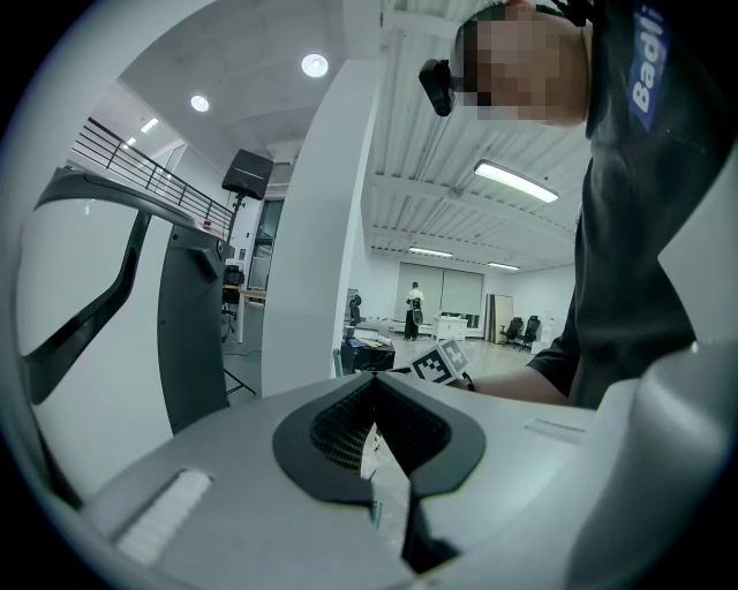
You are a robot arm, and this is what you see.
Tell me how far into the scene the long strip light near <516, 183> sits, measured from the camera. approx. 1.37 m
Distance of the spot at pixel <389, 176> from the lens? approx. 2.21 m
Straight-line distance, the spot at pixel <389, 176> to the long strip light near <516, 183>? approx. 1.60 m
